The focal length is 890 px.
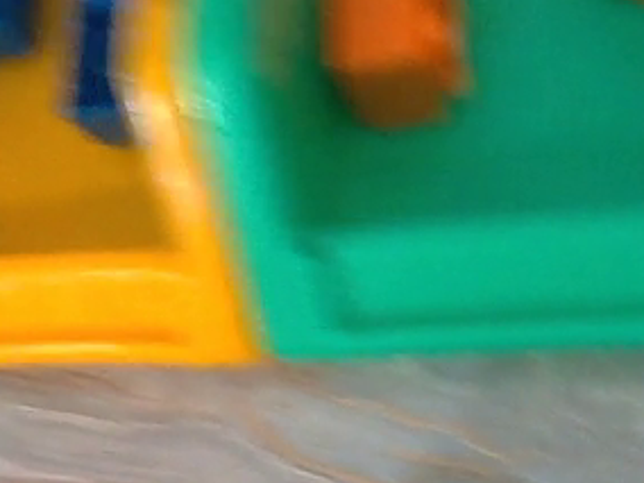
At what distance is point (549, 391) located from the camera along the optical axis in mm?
195

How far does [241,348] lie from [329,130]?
0.053m

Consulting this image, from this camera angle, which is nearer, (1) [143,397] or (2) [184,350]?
(2) [184,350]

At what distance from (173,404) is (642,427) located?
109 millimetres

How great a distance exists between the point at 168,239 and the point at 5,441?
7.0cm

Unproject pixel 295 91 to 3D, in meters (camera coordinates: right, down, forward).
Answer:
(-0.005, -0.028, 0.175)

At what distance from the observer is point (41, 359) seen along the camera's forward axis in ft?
0.638

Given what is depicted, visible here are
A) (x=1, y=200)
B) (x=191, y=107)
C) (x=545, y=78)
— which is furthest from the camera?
(x=1, y=200)

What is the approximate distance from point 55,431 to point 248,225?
9.9 cm

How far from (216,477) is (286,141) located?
8.9 cm

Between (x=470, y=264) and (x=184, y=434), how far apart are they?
91 millimetres

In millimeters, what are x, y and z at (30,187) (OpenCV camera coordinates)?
(-79, -15, 240)

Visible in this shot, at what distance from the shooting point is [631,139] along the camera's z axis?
20.2 cm

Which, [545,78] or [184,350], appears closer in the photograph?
[184,350]

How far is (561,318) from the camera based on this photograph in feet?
0.538

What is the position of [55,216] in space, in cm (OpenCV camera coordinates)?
(-7.1, -0.6, 23.6)

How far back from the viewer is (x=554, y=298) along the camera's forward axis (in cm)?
16.2

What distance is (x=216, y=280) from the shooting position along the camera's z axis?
17.1 cm

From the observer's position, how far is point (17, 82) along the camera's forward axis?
0.823ft

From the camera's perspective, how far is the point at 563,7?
21.4 centimetres

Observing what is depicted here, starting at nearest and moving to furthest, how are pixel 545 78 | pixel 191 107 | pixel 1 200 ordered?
pixel 191 107 → pixel 545 78 → pixel 1 200

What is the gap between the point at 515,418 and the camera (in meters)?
0.195
